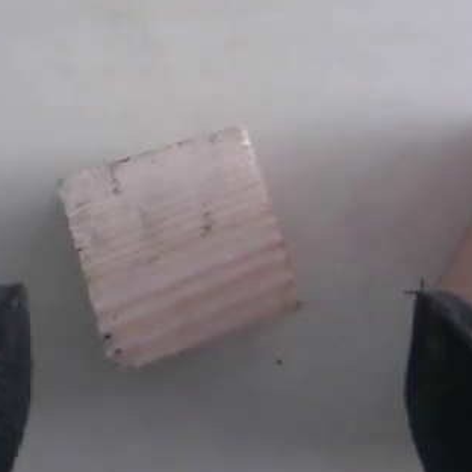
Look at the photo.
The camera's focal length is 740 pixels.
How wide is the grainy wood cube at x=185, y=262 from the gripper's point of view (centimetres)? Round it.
The grainy wood cube at x=185, y=262: about 5 centimetres.

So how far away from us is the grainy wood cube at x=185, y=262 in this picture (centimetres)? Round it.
That's 19 centimetres.

